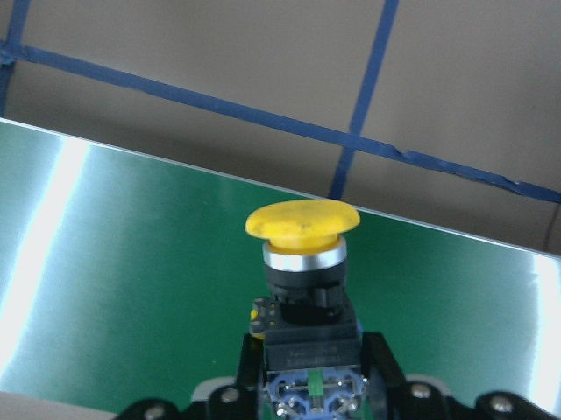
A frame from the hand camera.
Q1. Estimate the camera's range to the yellow-capped button located at (299,227).
A1. about 14.2 cm

Q2. how long is the thing, the yellow-capped button located at (299,227)
A2. about 4.0 cm

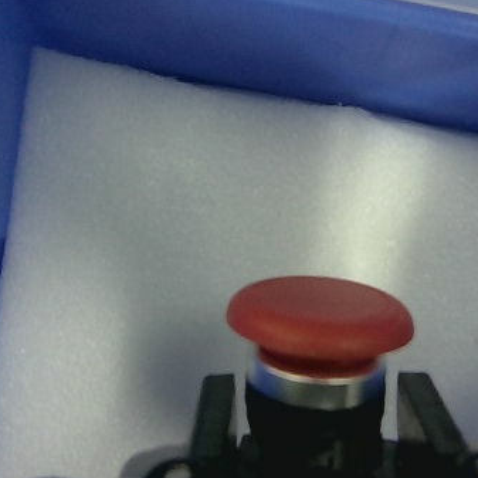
Q3. Estimate the camera's range to the red-capped button located at (318,326).
A3. about 13.9 cm

Q4. how long is the thing, the red-capped button located at (318,326)
A4. about 4.0 cm

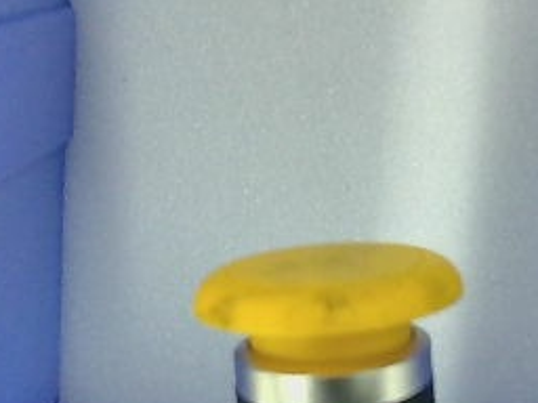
Q5. Estimate the camera's range to the yellow-capped button located at (320,309).
A5. about 14.1 cm

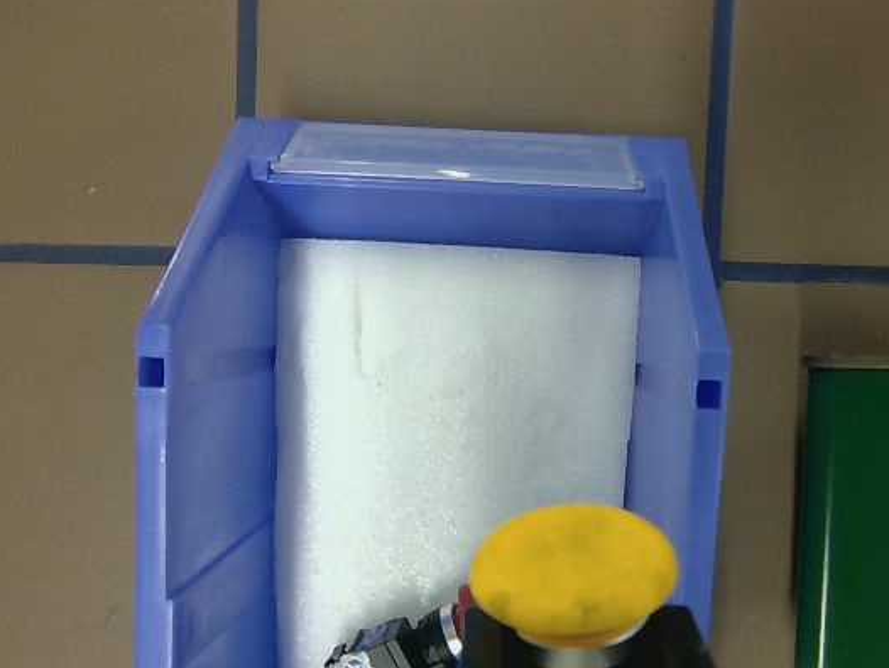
Q6. Estimate the camera's range to the bin located at (291,178).
A6. about 33.6 cm

